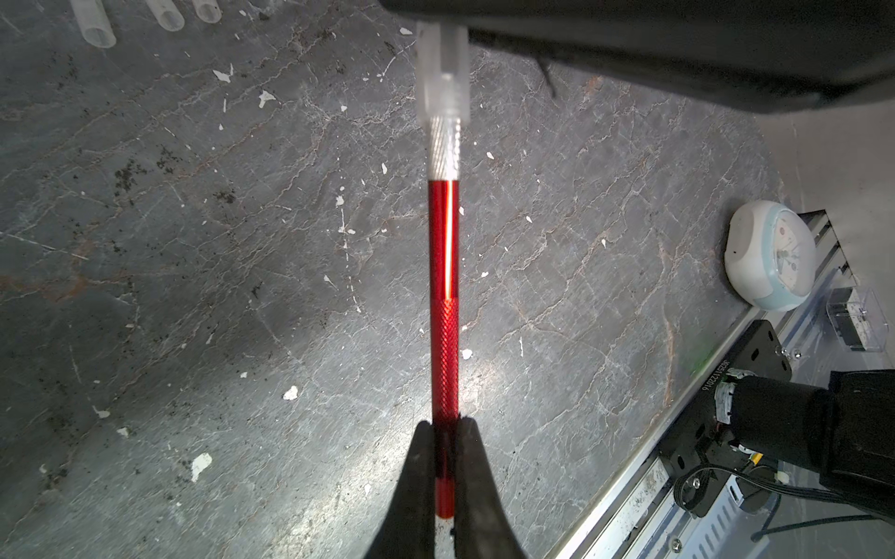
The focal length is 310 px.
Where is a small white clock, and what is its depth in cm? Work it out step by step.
Pixel: (769, 255)
Endpoints: (761, 307), (781, 204)
Span in pixels = √((781 - 761)² + (307 - 204)²) = 105 px
Actual span ≈ 10.2 cm
Depth = focal length · actual span / span in pixels = 310 · 10.2 / 105 = 30.1 cm
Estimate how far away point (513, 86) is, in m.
0.263
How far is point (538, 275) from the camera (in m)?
0.252
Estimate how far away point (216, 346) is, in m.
0.173
